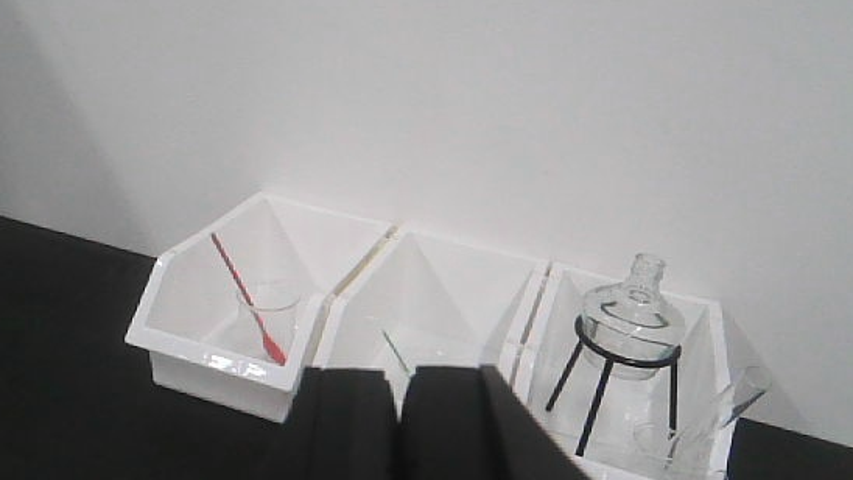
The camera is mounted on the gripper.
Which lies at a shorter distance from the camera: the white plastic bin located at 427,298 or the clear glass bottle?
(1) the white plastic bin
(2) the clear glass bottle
(2)

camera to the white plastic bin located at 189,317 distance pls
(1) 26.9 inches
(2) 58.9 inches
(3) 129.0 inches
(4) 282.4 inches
(1)

